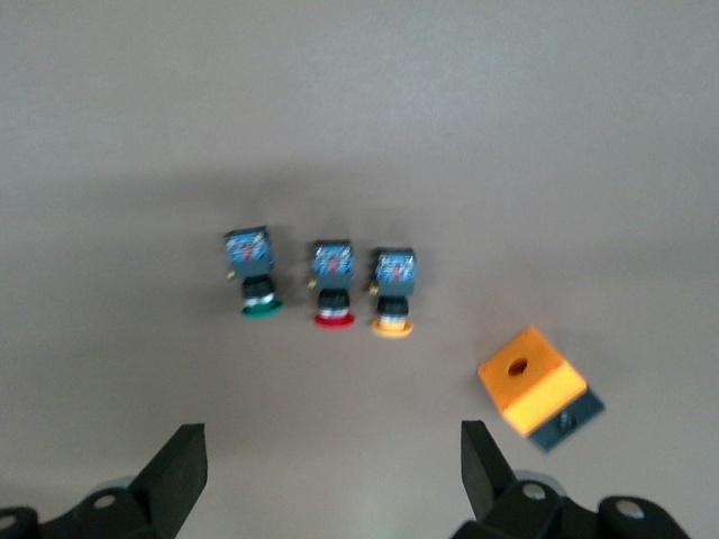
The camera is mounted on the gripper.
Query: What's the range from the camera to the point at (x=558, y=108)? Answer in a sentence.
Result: From the lens, the point at (x=558, y=108) is about 37.0 cm away.
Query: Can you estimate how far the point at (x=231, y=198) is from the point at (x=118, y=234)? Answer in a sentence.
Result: Between the point at (x=118, y=234) and the point at (x=231, y=198), the distance is 11.0 cm.
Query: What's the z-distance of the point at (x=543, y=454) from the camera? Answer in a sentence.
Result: From the lens, the point at (x=543, y=454) is about 48.6 cm away.
